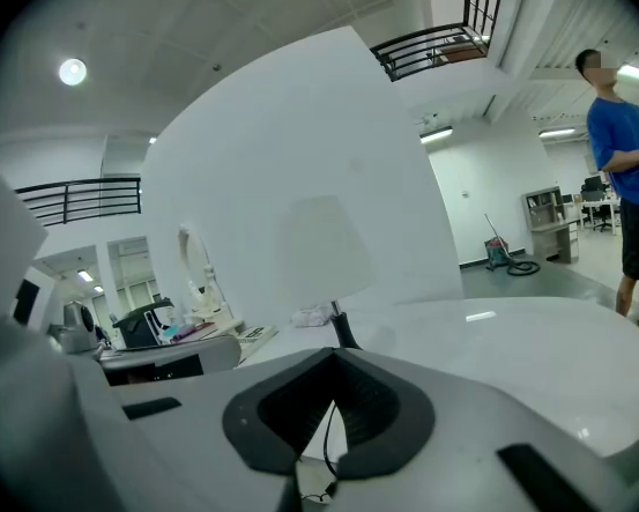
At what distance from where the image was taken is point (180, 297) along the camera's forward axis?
62.65 inches

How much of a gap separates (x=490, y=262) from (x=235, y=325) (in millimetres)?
3563

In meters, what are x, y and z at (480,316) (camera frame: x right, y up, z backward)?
(0.412, -0.152, -0.332)

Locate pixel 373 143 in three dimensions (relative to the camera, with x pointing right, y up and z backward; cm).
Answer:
(18.6, 40.0, -54.7)

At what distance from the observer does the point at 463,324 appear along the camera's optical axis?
33.6 centimetres

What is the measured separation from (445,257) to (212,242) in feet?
4.434

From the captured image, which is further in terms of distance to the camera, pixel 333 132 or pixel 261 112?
pixel 261 112

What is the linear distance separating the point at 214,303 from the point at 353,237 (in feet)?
4.423

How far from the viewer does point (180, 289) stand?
1562 mm

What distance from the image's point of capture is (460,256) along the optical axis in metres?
2.527

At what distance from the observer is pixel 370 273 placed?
28.5 cm

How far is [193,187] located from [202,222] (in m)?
0.311

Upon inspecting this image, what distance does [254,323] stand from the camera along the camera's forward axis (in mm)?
1060

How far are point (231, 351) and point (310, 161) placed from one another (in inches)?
28.79

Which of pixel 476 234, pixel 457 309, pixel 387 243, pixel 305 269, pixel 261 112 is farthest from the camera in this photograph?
pixel 476 234

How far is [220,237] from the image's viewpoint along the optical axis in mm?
1088

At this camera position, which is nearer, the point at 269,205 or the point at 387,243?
the point at 387,243

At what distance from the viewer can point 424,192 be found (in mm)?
499

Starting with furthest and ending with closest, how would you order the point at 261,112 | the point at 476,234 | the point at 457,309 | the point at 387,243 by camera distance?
the point at 476,234
the point at 261,112
the point at 387,243
the point at 457,309

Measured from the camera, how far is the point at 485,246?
2249 millimetres

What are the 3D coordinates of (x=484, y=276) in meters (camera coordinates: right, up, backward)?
(2.498, -0.289, -2.002)

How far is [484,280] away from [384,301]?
253.6 centimetres

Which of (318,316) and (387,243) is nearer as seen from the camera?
(387,243)
